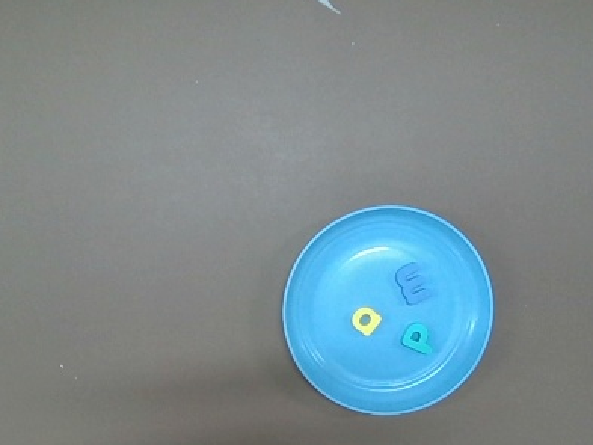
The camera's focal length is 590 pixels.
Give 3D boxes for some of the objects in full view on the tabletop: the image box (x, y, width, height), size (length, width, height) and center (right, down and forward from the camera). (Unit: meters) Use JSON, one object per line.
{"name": "blue plate", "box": [282, 207, 211, 208], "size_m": [0.192, 0.191, 0.021], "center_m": [0.087, 0.084, 0.557]}

